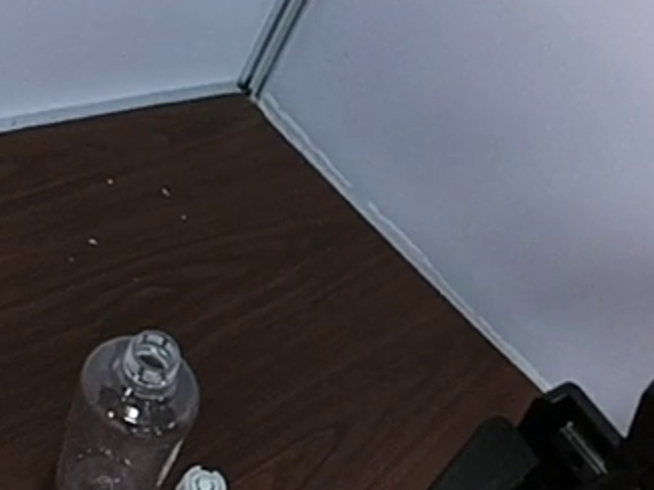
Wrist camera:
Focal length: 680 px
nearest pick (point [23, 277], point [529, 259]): point [23, 277]
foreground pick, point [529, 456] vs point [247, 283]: point [529, 456]
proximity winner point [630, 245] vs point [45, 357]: point [45, 357]
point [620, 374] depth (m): 0.724
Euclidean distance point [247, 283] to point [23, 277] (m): 0.213
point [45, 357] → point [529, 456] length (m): 0.425
